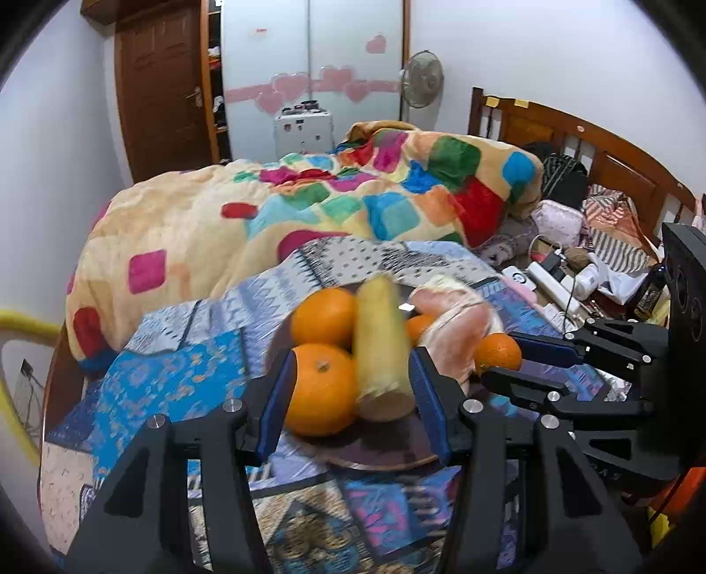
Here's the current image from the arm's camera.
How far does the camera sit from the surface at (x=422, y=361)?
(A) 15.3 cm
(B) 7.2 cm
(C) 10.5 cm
(C) 10.5 cm
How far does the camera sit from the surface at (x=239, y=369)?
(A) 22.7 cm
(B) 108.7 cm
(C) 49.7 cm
(A) 22.7 cm
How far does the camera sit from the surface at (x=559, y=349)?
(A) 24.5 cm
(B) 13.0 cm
(B) 13.0 cm
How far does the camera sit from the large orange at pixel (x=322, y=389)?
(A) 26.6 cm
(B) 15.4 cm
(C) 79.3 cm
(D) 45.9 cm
(B) 15.4 cm
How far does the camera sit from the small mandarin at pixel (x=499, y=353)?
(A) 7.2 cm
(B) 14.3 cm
(B) 14.3 cm
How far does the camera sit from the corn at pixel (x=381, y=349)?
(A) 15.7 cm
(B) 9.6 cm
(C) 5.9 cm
(A) 15.7 cm
